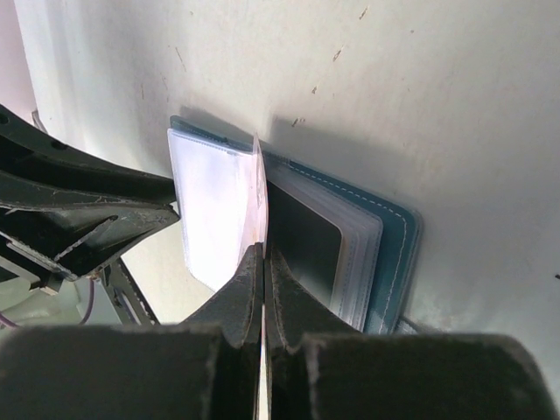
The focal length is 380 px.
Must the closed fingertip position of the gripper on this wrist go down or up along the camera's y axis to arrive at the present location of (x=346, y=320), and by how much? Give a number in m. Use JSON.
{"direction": "down", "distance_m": 0.021}

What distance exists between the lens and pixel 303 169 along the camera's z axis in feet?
0.49

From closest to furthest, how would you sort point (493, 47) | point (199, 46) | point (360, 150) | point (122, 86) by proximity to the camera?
point (493, 47)
point (360, 150)
point (199, 46)
point (122, 86)

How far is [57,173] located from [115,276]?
0.958 feet

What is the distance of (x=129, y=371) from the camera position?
31 millimetres

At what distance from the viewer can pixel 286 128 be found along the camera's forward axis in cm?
14.9

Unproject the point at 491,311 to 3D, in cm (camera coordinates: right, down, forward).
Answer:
(5.8, 2.8, 10.4)

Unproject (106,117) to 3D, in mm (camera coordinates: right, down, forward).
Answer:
(-158, -84, 336)

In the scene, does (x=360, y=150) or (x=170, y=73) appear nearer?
(x=360, y=150)

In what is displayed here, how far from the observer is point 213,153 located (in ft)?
0.58

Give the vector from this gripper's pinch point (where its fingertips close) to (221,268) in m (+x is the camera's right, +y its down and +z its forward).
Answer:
(-0.027, 0.016, 0.062)

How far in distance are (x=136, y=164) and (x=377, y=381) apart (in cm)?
30.5

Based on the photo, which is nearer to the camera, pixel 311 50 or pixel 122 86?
pixel 311 50

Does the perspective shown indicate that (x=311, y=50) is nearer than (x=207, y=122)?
Yes

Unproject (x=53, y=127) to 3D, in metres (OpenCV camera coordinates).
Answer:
(-0.349, -0.127, 0.567)

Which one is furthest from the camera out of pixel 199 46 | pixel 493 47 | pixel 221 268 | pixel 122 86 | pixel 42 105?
pixel 42 105

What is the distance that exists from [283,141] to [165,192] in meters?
0.11

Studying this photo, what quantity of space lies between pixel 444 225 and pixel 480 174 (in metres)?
0.02

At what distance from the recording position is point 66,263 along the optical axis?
231 mm

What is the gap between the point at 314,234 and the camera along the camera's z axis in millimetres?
128

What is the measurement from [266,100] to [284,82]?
0.01 meters

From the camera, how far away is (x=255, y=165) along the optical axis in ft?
0.51

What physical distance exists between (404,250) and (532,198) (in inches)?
1.51

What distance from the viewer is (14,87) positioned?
0.65 metres

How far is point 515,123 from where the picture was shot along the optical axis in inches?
3.44

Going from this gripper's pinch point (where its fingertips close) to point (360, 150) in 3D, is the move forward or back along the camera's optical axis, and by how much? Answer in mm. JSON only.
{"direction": "back", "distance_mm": 25}

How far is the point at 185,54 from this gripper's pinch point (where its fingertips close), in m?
0.12
